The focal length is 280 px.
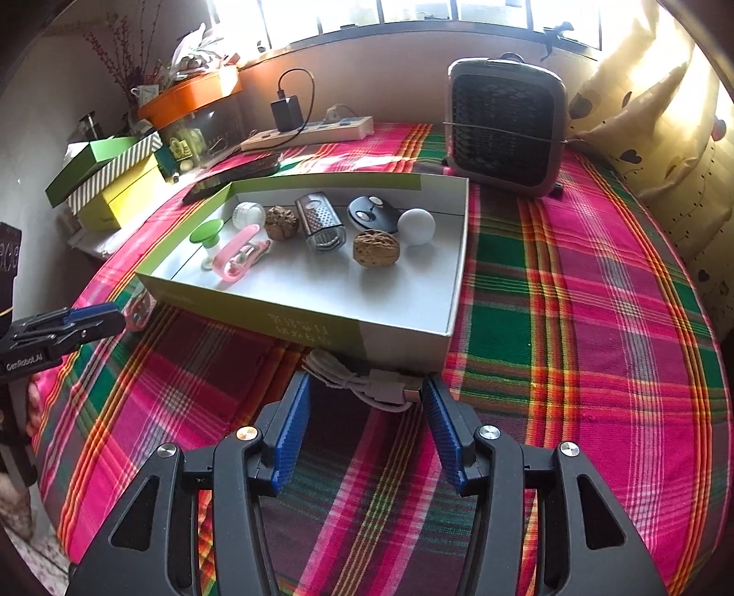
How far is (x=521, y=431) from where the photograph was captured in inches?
4.27

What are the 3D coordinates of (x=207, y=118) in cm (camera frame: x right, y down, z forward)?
(-36.5, -43.8, 46.8)

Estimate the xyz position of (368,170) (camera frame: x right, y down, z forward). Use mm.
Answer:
(4, -158, 299)

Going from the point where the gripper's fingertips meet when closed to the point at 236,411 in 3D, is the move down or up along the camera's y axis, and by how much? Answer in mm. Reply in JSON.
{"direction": "down", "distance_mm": 20}

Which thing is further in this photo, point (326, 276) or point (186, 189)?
point (186, 189)

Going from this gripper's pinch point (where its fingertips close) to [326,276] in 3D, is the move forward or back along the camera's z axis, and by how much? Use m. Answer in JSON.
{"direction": "forward", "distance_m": 0.060}

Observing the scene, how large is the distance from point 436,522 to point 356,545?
1.38 inches

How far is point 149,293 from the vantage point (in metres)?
0.20

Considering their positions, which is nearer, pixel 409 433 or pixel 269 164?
pixel 409 433

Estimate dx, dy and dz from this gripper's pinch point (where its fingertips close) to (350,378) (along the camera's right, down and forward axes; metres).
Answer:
(-0.008, -0.002, 0.005)

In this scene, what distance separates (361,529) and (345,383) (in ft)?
0.23

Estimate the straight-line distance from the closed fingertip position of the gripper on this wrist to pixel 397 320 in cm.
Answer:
4.4

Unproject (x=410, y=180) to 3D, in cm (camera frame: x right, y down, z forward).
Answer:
(3.6, -10.1, 20.6)

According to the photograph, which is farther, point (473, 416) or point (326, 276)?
point (326, 276)

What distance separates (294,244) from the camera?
0.22 m

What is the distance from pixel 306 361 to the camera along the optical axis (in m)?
0.14

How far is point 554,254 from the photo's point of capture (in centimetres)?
17.8

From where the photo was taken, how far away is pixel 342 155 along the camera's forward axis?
1.152 feet

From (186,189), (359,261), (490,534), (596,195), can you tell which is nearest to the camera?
(490,534)

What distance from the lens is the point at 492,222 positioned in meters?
0.21

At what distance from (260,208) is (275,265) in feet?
0.24

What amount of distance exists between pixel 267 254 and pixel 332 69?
50.3 centimetres

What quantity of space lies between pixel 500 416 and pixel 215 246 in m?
0.24

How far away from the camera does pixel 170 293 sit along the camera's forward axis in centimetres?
17.3

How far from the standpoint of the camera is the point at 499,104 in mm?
176

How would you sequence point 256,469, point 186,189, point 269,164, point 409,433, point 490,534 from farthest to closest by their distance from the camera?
point 186,189
point 269,164
point 409,433
point 256,469
point 490,534

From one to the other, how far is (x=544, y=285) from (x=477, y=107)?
0.17 meters
